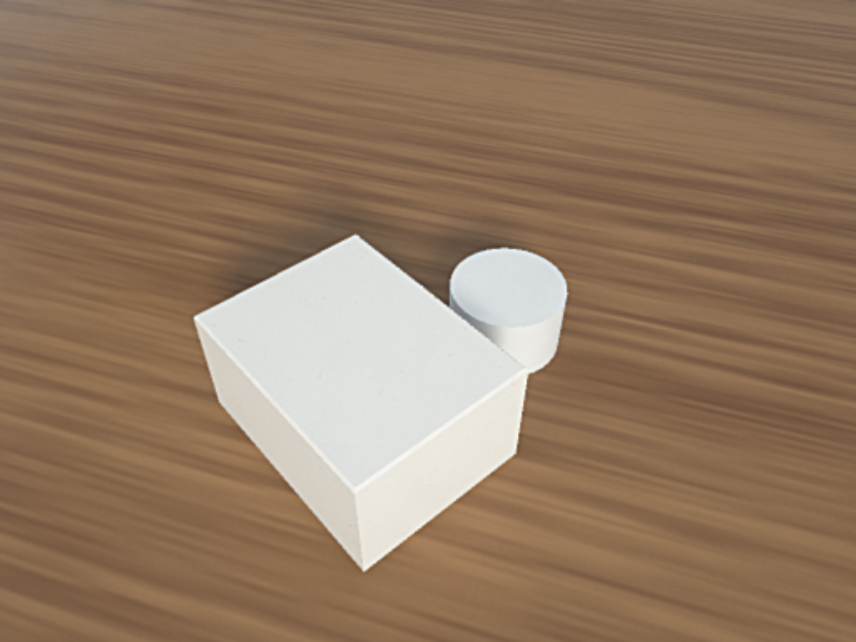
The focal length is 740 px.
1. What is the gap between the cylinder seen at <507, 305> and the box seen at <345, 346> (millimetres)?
14
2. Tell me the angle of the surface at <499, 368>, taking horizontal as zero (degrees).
0
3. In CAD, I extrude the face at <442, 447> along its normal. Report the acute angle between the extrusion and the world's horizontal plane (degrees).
0
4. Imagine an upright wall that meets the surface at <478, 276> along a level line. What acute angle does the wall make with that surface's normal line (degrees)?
0
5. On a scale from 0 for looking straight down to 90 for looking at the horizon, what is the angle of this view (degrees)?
45
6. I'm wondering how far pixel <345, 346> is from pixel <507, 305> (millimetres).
63
